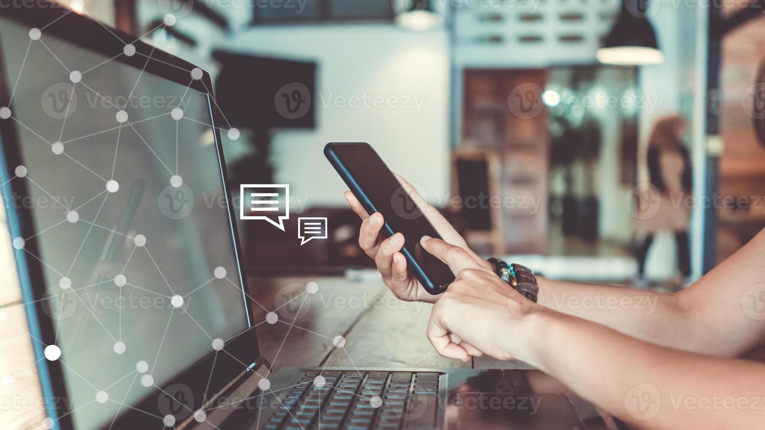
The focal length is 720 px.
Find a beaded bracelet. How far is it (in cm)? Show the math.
Location: (517, 278)
Opposite edges: (489, 258), (538, 293)
Apparent size = sqrt((538 - 489)^2 + (293 - 258)^2) = 60 px
Physical size ≈ 5.4 cm
Distance from the camera = focal length * physical size / apparent size = 720 * 5.4 / 60 = 64.8 cm
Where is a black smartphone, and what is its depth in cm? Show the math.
Location: (391, 209)
Opposite edges: (343, 143), (445, 289)
Apparent size = sqrt((445 - 343)^2 + (289 - 143)^2) = 178 px
Physical size ≈ 14.9 cm
Distance from the camera = focal length * physical size / apparent size = 720 * 14.9 / 178 = 60.3 cm
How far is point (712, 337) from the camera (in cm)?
63.3
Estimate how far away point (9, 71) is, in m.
0.373
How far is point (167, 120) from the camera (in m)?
0.497
